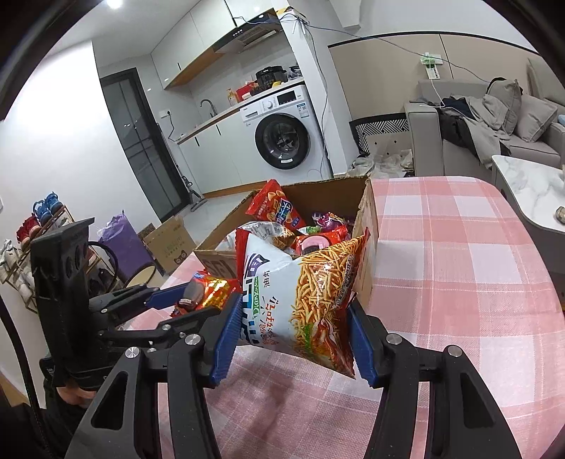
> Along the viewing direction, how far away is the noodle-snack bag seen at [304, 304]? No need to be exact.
0.10 metres.
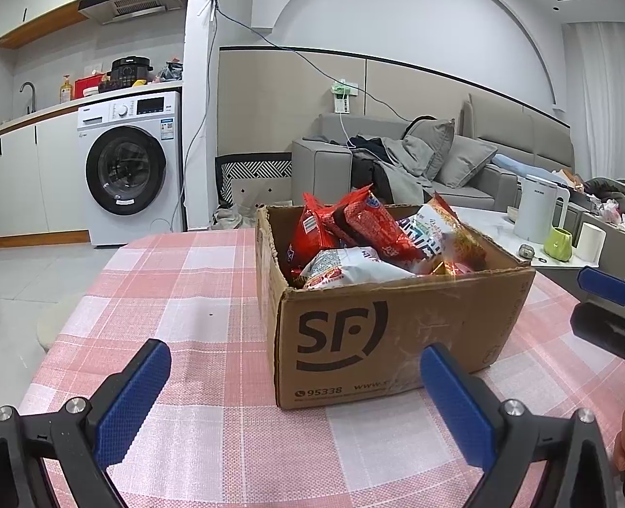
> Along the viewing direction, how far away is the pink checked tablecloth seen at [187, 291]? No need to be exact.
0.35 metres.
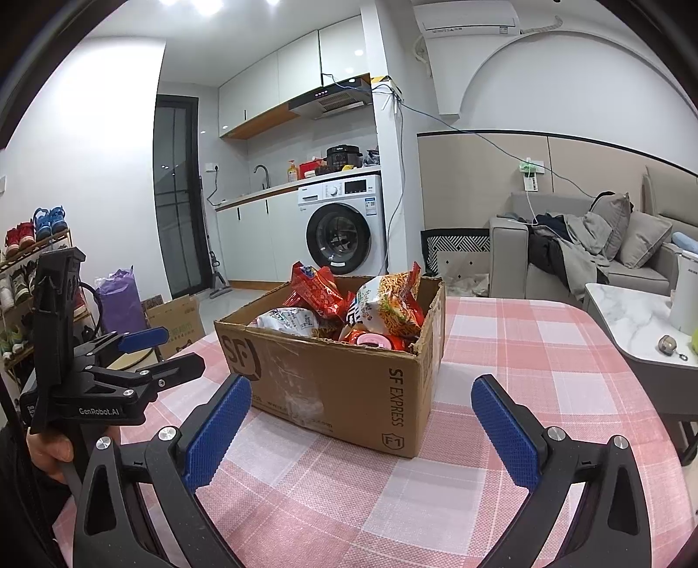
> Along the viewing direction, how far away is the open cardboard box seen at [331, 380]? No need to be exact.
0.19 metres.
